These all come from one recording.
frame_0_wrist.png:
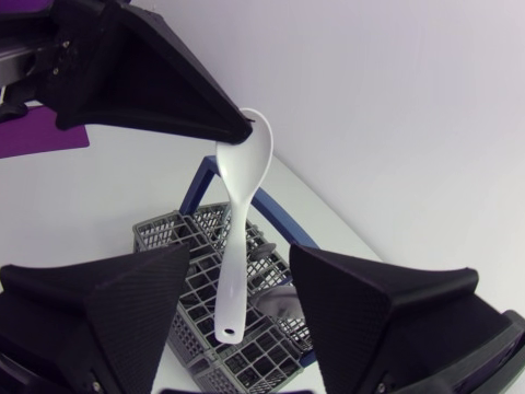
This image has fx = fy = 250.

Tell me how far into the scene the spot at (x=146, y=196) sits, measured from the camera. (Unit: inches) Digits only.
17.2

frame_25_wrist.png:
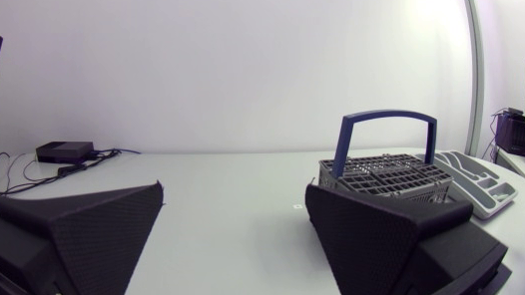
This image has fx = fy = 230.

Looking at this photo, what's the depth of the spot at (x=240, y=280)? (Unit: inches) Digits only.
10.5

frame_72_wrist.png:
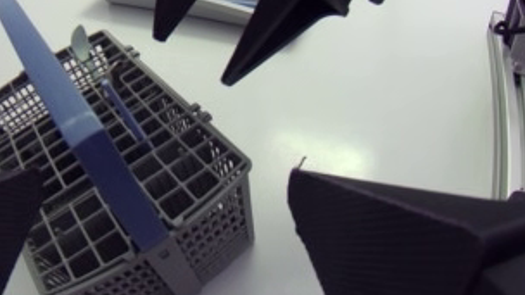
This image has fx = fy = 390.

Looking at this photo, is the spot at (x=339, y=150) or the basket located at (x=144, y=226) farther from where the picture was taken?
spot at (x=339, y=150)

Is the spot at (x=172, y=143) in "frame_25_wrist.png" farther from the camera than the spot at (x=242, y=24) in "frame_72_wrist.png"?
yes

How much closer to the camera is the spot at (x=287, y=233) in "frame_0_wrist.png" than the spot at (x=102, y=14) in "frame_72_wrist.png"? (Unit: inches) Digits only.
14.8

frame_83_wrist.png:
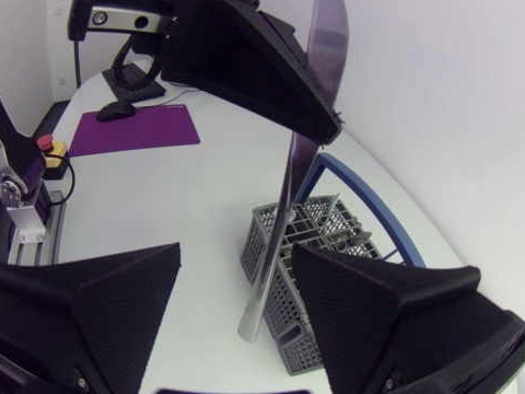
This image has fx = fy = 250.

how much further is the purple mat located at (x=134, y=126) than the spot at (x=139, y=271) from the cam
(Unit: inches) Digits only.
21.2

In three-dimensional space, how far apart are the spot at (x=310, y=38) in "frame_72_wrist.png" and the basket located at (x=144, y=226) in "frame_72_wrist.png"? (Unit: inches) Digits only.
14.5

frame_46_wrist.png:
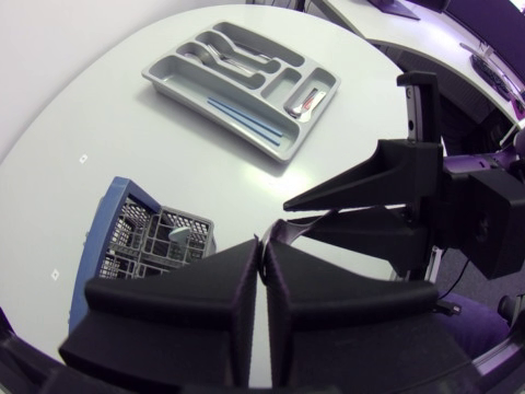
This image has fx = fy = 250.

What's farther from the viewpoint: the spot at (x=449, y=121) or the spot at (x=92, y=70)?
spot at (x=449, y=121)

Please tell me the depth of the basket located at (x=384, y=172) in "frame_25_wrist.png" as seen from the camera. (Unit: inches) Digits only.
12.9

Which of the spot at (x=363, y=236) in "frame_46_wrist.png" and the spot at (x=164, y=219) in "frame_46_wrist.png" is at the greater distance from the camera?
spot at (x=164, y=219) in "frame_46_wrist.png"

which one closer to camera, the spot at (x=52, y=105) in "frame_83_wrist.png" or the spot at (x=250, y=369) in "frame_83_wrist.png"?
spot at (x=250, y=369) in "frame_83_wrist.png"

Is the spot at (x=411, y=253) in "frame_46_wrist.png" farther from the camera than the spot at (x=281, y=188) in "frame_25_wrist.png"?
no

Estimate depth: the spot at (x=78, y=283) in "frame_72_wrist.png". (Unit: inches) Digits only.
7.7

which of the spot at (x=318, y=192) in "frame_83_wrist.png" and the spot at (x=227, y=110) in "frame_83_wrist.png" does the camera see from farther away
spot at (x=227, y=110) in "frame_83_wrist.png"

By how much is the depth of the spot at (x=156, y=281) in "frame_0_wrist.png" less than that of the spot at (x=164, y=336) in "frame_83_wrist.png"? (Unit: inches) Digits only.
7.8

